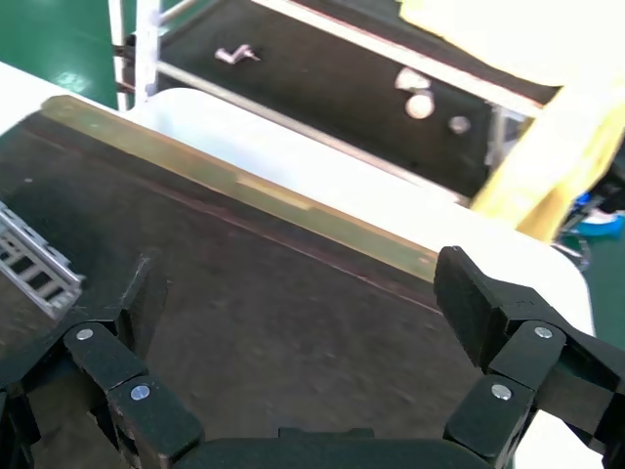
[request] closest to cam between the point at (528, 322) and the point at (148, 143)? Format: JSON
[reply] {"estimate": "point at (528, 322)"}
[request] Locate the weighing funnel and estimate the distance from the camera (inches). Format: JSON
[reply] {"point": null, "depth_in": null}
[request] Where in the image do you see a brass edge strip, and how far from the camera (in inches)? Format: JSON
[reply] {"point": [251, 191], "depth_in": 17}
